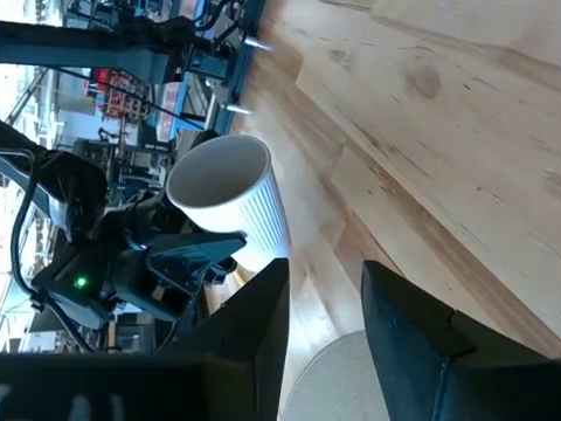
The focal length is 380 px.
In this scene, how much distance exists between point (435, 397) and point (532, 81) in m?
0.191

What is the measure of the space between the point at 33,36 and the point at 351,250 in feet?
1.520

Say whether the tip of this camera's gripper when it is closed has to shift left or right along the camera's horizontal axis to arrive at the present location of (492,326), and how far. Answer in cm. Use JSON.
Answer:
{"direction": "right", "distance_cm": 9.7}

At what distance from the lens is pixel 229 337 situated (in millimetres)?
63

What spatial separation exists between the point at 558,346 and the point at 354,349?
0.152 metres

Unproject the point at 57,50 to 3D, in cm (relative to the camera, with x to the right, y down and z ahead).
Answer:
(-27.9, -20.1, 48.7)

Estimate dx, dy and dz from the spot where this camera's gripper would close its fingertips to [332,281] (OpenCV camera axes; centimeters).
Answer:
(3.1, 4.2, 22.5)

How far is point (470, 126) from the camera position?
0.716 feet

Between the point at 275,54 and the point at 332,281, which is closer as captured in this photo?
the point at 332,281

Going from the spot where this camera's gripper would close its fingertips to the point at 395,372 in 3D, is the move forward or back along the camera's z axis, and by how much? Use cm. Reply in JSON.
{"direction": "back", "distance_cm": 3.0}

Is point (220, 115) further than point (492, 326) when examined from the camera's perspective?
Yes

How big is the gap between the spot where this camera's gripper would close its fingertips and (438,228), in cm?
14.9

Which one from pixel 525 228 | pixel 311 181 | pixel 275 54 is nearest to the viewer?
pixel 525 228

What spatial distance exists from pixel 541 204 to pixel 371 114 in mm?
159

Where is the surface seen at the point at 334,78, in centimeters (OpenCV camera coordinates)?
(5.3, -12.8, 36.7)

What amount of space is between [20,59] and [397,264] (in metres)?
0.504

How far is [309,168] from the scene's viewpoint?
1.296ft

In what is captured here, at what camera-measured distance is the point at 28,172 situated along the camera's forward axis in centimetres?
38.8

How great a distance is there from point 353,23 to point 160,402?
37.2cm

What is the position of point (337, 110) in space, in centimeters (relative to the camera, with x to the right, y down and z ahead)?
(5.4, -9.4, 35.6)

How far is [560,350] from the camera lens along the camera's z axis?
164mm

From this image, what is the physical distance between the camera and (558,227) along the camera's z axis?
172 millimetres

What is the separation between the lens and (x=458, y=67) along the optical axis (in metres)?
0.231

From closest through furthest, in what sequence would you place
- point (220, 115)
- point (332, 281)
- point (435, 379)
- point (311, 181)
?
point (435, 379) → point (332, 281) → point (311, 181) → point (220, 115)

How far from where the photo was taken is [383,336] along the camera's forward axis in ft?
0.281

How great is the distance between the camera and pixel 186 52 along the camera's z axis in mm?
572

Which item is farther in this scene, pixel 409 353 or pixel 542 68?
pixel 542 68
